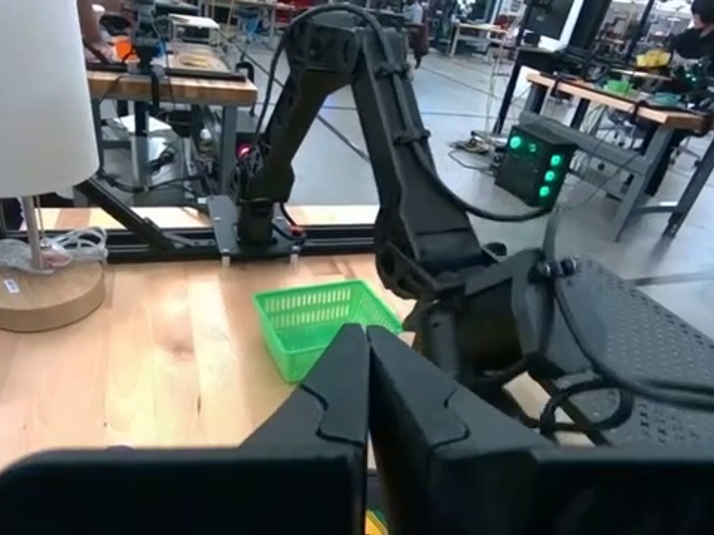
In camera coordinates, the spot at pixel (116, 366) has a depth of 51.0 cm.
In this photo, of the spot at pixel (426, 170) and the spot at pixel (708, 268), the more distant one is the spot at pixel (708, 268).
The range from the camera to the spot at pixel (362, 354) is 8.8 cm.
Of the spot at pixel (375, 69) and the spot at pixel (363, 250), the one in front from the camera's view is the spot at pixel (375, 69).
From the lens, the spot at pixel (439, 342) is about 36.5 cm away.
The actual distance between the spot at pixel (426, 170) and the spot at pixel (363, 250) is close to 40.7 cm.
